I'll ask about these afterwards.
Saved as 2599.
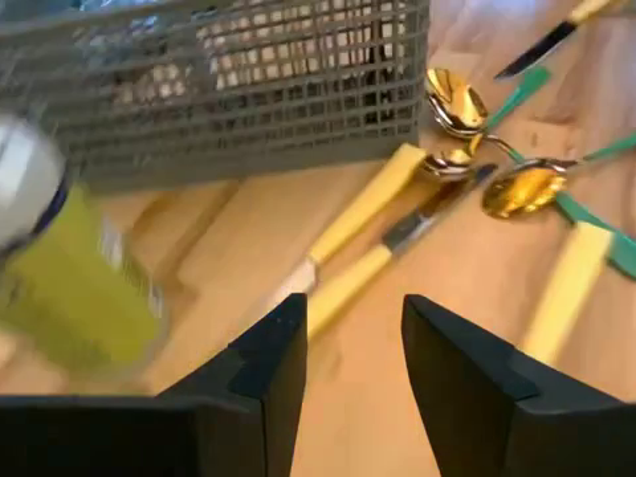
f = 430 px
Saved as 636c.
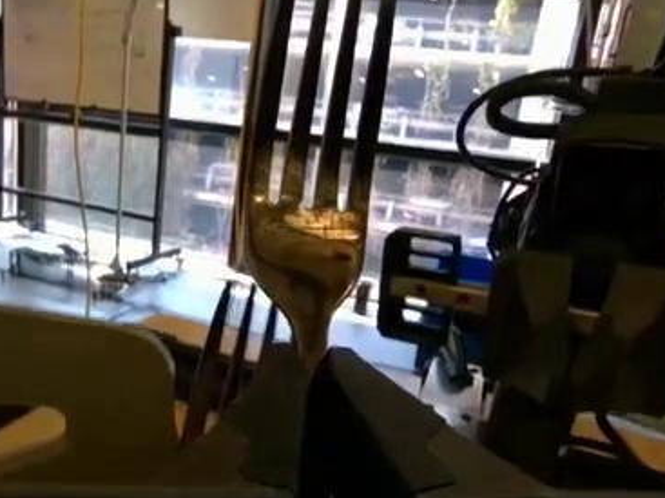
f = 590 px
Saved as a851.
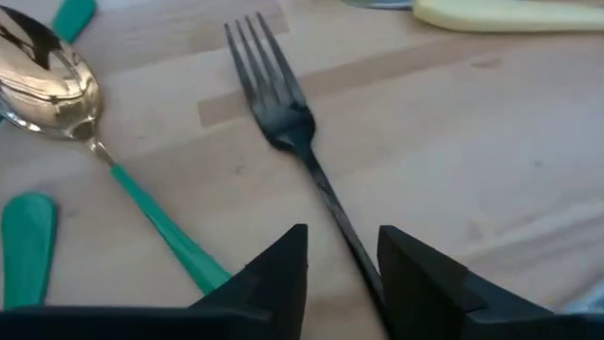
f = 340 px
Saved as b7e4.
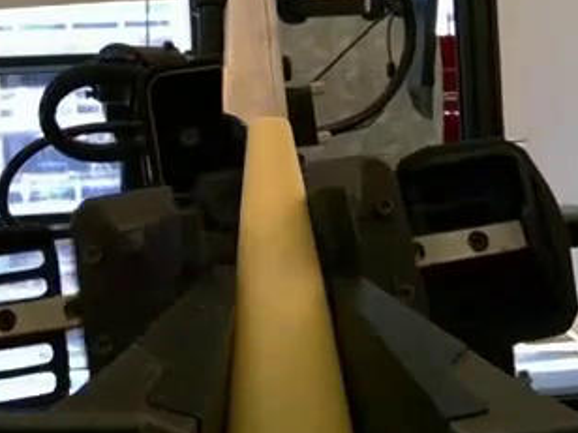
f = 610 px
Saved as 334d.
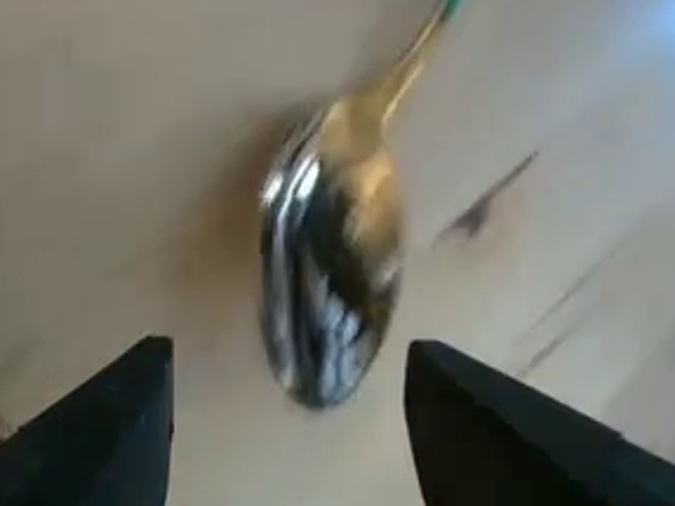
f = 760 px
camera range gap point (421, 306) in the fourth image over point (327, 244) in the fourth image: 5 cm
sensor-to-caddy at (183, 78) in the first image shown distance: 27 cm
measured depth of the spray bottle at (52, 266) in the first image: 17 cm
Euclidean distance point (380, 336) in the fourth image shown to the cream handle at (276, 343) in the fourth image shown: 2 cm
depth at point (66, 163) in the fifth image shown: 13 cm
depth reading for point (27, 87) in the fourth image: 301 cm
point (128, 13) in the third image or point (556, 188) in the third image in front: point (556, 188) in the third image
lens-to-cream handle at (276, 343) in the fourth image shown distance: 9 cm
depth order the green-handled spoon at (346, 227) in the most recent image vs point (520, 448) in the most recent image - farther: the green-handled spoon at (346, 227) in the most recent image
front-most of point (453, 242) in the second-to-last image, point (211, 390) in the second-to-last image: point (211, 390) in the second-to-last image
